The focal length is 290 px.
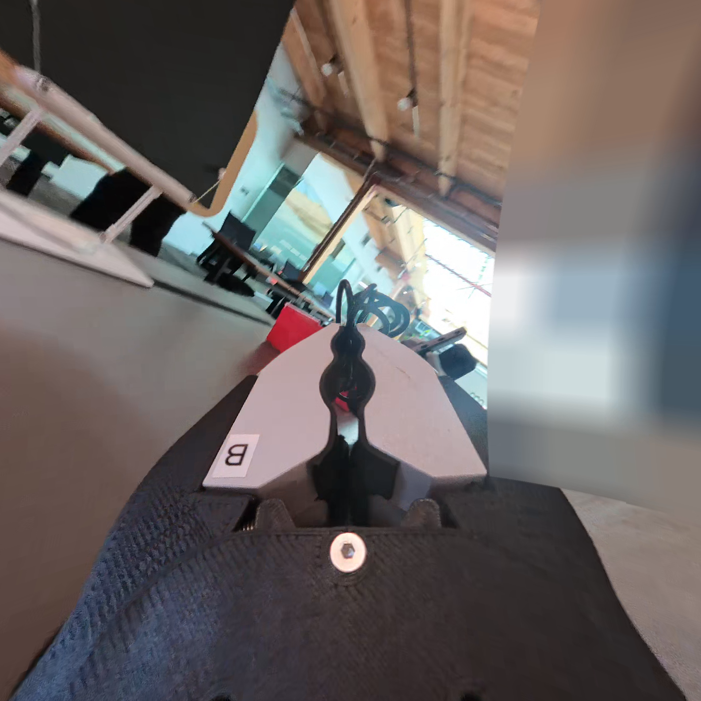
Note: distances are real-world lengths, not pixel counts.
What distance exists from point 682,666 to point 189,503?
0.203 m

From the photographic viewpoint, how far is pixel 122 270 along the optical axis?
46.3 cm

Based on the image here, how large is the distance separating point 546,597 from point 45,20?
1.860 feet

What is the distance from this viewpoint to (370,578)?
0.046m

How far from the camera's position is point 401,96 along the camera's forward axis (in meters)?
3.695

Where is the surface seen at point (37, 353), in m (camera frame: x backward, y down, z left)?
(-0.218, 0.002, 0.233)

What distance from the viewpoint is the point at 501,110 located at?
296.4 centimetres

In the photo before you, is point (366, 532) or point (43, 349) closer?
point (366, 532)

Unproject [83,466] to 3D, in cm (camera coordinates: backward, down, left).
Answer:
(-17.0, 6.7, 15.5)

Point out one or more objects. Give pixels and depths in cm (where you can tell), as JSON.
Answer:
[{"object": "coiled cable", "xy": [373, 309]}, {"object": "red bin", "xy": [292, 326], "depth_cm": 68.0}]

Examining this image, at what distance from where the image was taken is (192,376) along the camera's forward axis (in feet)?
1.110

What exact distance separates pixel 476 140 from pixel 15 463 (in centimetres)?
451.8

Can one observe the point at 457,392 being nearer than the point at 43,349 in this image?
Yes

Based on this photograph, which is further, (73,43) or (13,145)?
(13,145)

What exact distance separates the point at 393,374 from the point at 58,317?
334 mm

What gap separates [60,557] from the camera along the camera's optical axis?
130mm

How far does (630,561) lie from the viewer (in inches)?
6.28

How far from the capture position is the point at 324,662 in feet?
0.127
